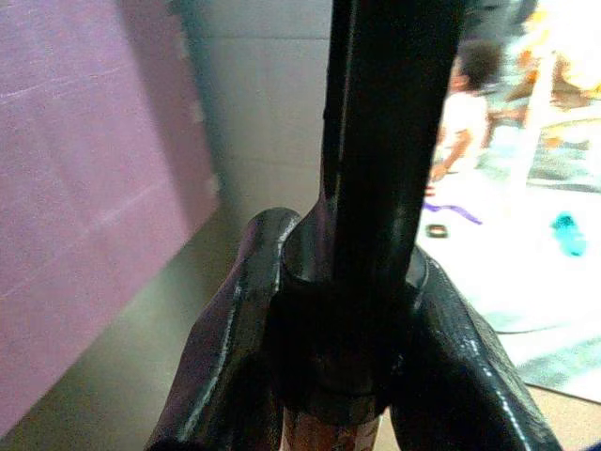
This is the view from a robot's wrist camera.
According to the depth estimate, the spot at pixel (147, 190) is 511 millimeters from the camera.
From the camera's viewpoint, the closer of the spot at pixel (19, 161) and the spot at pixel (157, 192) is the spot at pixel (19, 161).
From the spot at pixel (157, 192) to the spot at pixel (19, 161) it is 201 millimeters.
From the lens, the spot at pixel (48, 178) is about 367 millimeters away.
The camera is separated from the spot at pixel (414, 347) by 64 millimeters.
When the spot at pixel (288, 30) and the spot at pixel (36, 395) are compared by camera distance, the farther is the spot at pixel (288, 30).
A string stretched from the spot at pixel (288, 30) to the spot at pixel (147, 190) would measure 327 millimeters.
